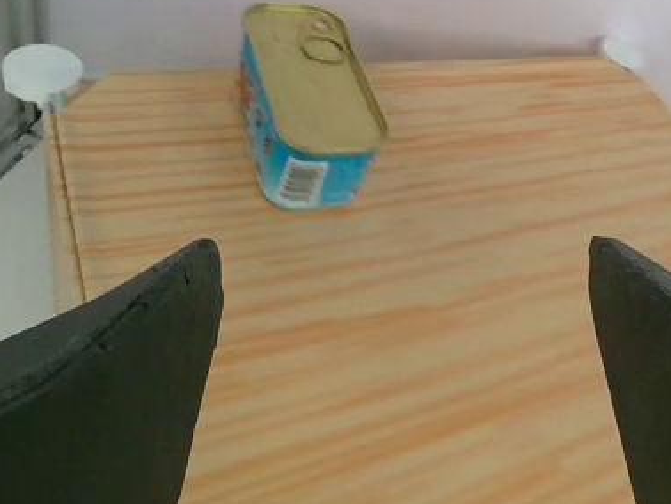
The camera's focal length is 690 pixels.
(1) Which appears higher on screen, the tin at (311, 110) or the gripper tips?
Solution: the tin at (311, 110)
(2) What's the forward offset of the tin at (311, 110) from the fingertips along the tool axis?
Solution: around 146 millimeters
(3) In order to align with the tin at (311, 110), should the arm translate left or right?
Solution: left
